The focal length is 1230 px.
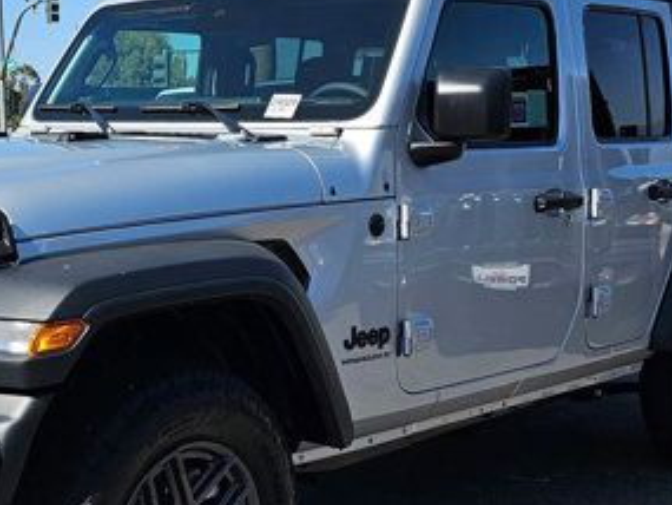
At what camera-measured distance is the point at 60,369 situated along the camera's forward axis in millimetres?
2656

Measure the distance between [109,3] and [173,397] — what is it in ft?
7.66

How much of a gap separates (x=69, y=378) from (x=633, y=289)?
267cm

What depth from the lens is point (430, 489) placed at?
5.18m

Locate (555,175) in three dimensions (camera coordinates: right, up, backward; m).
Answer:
(0.75, 0.27, -4.39)

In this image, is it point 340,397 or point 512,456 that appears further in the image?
point 512,456

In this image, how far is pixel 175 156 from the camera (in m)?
3.36

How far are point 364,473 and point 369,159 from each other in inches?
83.5

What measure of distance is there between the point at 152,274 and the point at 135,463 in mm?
439

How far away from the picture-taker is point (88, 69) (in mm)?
4602

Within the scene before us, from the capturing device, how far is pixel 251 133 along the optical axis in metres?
3.81

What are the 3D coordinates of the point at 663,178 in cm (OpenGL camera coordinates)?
(127, 30, -504)

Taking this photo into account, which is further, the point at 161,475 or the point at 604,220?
the point at 604,220

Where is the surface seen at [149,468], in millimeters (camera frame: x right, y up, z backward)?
(-441, -512, -2921)

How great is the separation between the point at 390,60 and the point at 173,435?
1.45 m

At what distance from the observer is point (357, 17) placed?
397 cm

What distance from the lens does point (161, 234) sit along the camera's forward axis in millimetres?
3038

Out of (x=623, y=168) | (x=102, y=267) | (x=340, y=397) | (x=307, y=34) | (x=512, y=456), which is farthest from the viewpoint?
(x=512, y=456)

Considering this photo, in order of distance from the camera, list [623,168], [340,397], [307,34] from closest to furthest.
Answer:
1. [340,397]
2. [307,34]
3. [623,168]

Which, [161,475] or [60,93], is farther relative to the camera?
[60,93]

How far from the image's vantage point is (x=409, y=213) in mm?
3740

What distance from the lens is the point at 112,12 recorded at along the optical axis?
4732 millimetres

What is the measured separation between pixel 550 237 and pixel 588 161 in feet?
1.32
